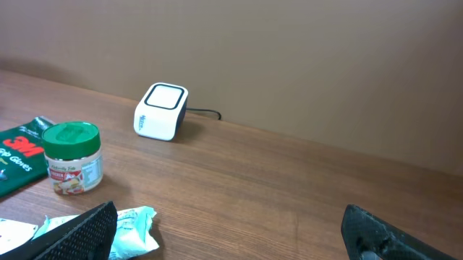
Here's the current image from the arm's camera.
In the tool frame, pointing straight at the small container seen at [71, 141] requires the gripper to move down.
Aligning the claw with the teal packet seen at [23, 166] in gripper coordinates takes 29.7 centimeters to the left and 11.6 centimeters down.
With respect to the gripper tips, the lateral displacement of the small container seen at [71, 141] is 20.1 centimeters to the left.
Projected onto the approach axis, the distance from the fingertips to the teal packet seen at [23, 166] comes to 20.8 centimeters.
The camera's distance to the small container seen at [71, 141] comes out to 29.5 centimeters.
